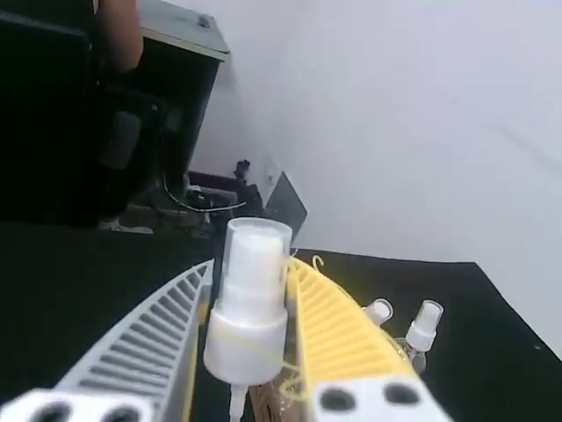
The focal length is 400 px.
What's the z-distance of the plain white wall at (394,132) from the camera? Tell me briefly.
The estimated depth of the plain white wall at (394,132) from the camera is 38.7 in.

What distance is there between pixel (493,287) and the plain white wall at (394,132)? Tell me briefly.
The estimated distance from the plain white wall at (394,132) to pixel (493,287) is 16.5 in.

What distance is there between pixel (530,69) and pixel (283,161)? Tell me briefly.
The distance of pixel (530,69) from pixel (283,161) is about 35.9 in.

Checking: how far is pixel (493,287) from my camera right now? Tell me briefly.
The distance from the camera to pixel (493,287) is 29.7 in.

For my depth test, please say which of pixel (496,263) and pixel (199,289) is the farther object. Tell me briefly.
Between pixel (199,289) and pixel (496,263), the one that lies farther from the camera is pixel (496,263).

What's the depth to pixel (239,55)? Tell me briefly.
The distance between the lens and pixel (239,55) is 60.6 in.

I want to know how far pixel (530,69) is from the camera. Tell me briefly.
Pixel (530,69) sits 26.6 in from the camera.

